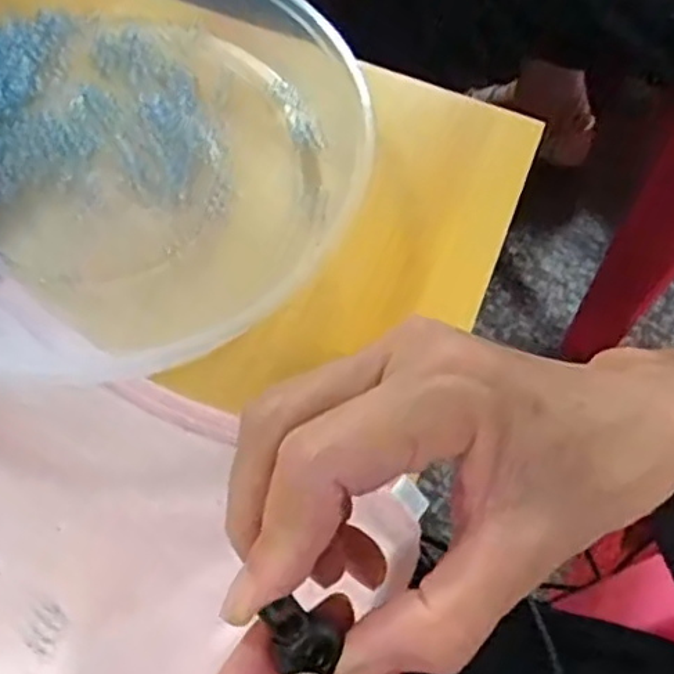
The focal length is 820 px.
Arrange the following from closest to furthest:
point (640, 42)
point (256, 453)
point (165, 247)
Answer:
point (256, 453)
point (165, 247)
point (640, 42)

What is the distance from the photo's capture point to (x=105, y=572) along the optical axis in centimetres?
28.6

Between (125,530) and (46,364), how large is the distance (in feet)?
0.244

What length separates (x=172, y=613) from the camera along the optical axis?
0.280m

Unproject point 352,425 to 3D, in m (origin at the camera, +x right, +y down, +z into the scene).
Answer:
(0.004, 0.021, 0.198)

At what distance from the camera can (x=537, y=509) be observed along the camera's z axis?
209 mm

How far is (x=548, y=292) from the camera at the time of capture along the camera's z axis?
1.007m

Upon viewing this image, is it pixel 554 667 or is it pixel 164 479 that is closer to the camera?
pixel 164 479

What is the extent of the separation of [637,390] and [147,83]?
0.265m

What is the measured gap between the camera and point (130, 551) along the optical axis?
290mm

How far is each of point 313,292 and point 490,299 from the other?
0.657 m

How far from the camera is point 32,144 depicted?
35.9cm

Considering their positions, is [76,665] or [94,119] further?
[94,119]

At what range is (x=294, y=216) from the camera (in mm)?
354

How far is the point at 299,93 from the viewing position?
0.385 m

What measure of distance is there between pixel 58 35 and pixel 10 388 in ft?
0.606

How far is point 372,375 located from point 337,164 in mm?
178

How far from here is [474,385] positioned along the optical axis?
201 mm

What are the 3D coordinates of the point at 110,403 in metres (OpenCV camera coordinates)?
(-0.088, 0.026, 0.315)

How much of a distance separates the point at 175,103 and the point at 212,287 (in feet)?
0.332

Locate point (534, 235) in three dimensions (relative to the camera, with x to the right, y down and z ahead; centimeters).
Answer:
(24.4, -12.4, 103.1)

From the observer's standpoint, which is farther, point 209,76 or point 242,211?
point 209,76

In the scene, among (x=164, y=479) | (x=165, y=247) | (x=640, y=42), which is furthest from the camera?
(x=640, y=42)
